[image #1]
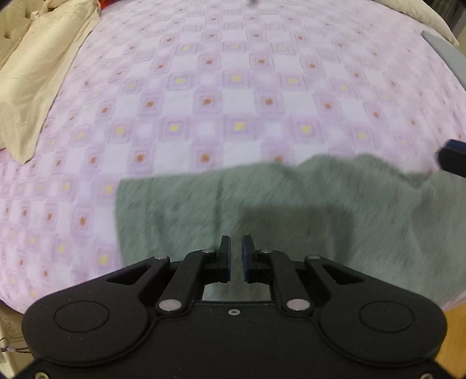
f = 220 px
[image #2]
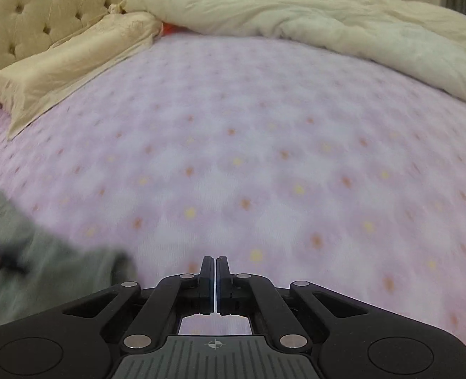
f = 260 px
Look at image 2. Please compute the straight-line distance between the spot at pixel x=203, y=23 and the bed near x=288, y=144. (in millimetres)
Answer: ~652 mm
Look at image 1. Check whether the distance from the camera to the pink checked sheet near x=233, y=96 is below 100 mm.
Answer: no
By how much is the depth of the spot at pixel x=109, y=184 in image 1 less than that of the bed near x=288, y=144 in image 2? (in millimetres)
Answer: 88 mm
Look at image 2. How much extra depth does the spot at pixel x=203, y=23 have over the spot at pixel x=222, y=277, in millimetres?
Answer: ~633 mm
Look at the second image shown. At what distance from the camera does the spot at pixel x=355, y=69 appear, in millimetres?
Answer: ~486 mm
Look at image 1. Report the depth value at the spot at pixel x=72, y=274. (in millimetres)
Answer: ~208 mm
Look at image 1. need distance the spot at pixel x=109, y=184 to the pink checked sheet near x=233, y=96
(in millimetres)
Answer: ~196 mm
